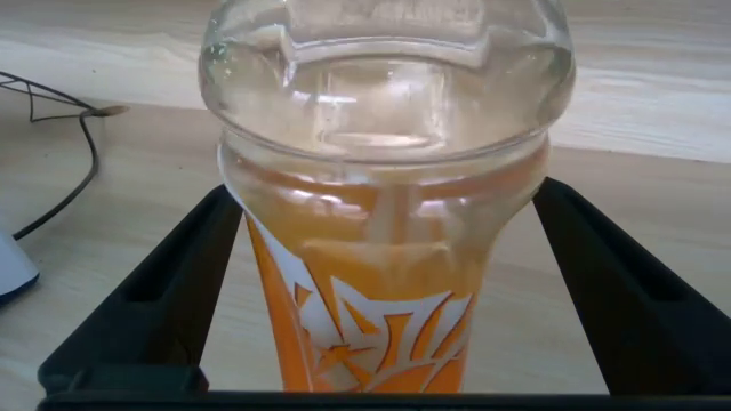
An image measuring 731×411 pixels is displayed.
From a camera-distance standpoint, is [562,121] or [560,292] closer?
[560,292]

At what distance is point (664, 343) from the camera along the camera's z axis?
6.9 cm

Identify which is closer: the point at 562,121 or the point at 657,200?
the point at 657,200

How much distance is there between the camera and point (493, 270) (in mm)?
251

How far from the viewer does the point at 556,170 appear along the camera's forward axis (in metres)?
0.368

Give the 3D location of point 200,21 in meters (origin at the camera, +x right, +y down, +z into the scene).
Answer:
(-0.196, -0.230, 0.457)

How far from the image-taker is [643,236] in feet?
0.917

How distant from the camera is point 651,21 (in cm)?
34.3

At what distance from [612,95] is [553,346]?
0.292 metres

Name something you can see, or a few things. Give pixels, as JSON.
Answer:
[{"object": "bottle", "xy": [388, 274]}]

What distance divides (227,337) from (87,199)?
0.757 feet

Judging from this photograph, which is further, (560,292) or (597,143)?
(597,143)

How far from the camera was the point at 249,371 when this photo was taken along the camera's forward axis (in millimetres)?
197

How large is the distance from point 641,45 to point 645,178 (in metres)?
0.126

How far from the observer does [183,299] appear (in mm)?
81

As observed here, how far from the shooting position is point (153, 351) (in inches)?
2.66

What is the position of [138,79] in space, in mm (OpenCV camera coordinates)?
(-319, -187, 537)

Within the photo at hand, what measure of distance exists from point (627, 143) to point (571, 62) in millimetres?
103
